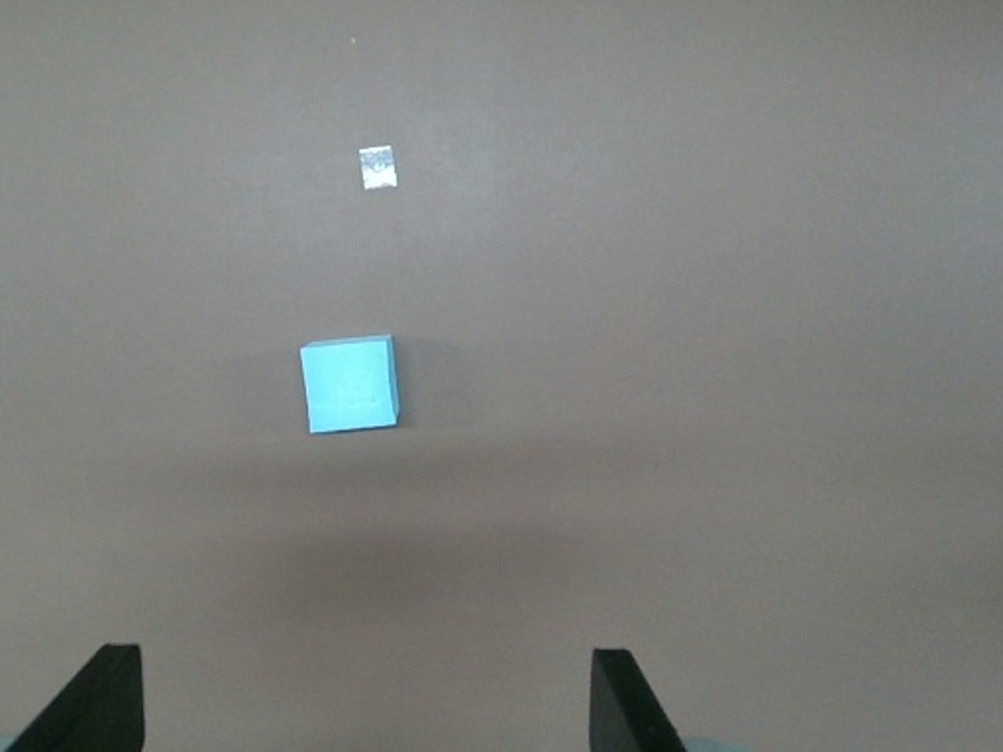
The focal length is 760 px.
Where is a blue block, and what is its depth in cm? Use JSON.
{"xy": [348, 372], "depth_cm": 53.7}
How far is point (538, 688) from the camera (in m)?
0.622
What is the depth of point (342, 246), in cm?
57.1
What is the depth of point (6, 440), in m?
0.594
